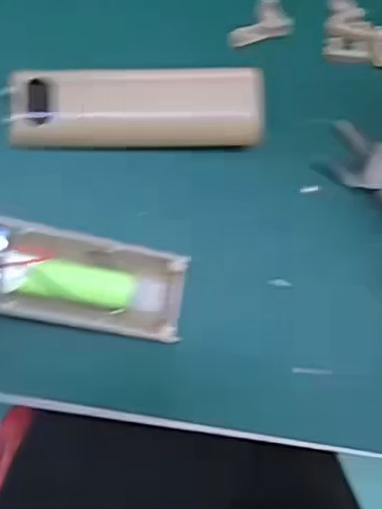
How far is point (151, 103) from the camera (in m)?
0.260
